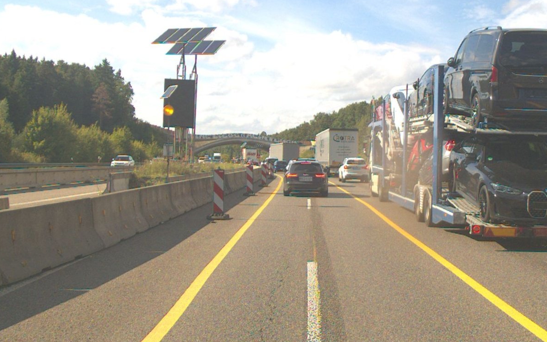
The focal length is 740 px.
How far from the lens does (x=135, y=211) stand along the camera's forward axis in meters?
15.2

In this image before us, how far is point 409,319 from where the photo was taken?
695 centimetres

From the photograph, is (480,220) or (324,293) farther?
(480,220)

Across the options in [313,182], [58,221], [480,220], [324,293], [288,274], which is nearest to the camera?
[324,293]

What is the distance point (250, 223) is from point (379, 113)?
15.2 m

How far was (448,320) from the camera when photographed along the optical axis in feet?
23.2

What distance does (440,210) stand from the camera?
15984 mm

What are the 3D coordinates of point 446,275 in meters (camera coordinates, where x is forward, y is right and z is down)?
(9.83, 2.31, 1.32)

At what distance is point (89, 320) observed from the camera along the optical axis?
7124 mm

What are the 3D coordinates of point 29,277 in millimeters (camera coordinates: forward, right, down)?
(9355, -2992, 1250)

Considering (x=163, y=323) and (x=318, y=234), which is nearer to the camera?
(x=163, y=323)

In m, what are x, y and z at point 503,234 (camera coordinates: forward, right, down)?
(12.54, 3.93, 1.03)

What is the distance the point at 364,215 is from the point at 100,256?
9.94 metres

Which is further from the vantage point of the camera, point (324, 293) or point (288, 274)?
point (288, 274)

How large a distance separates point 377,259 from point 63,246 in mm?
4620

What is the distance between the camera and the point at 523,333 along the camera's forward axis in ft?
21.4

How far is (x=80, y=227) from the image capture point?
11.7 metres

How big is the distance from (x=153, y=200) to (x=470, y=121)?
720cm

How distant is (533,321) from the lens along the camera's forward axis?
6.97 m

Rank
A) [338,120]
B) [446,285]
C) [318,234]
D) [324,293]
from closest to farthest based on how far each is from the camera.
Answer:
[324,293]
[446,285]
[318,234]
[338,120]

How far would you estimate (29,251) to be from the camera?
9.72m

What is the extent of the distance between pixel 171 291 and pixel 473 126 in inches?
270

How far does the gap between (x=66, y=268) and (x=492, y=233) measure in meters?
6.79
